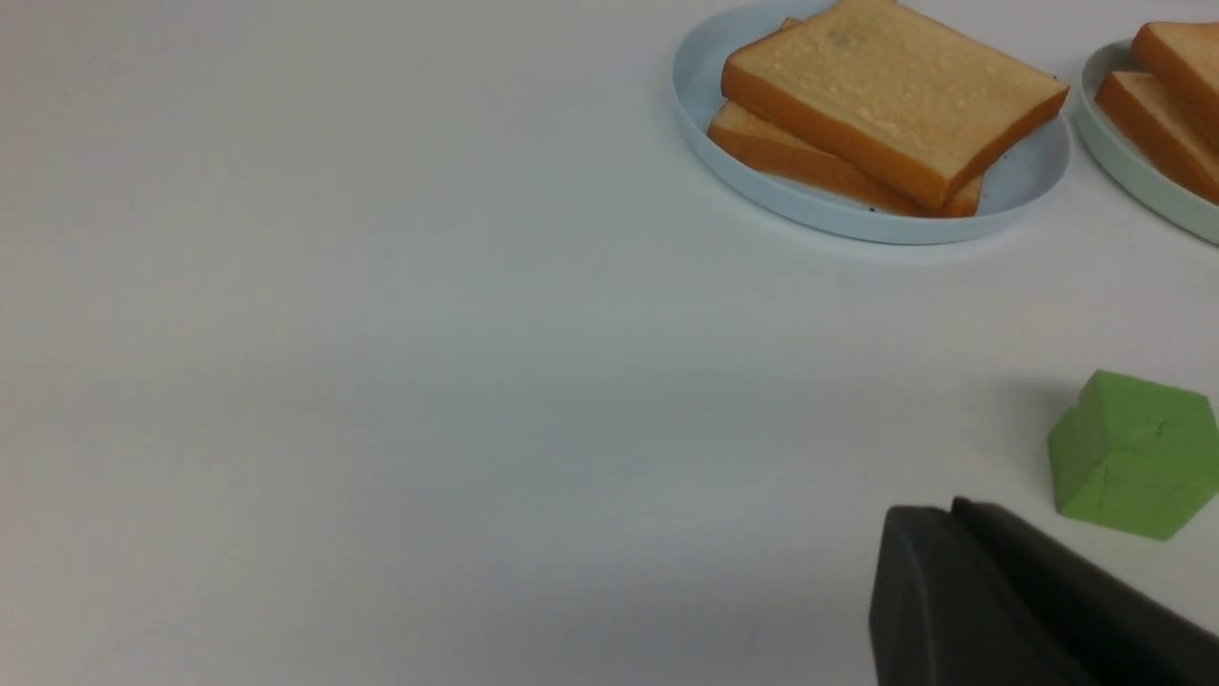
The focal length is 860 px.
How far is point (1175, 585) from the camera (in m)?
0.256
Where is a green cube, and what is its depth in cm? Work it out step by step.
Position in the image: (1132, 457)
Edges: (1116, 530), (1154, 382)
Span in pixels = √((1154 − 1116)² + (530 − 382)²) = 153 px
True span ≈ 4.6 cm
Distance from the camera = focal length × true span ÷ span in pixels = 860 × 4.6 ÷ 153 = 25.9 cm
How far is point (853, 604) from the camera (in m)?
0.241
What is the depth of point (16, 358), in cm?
27.3
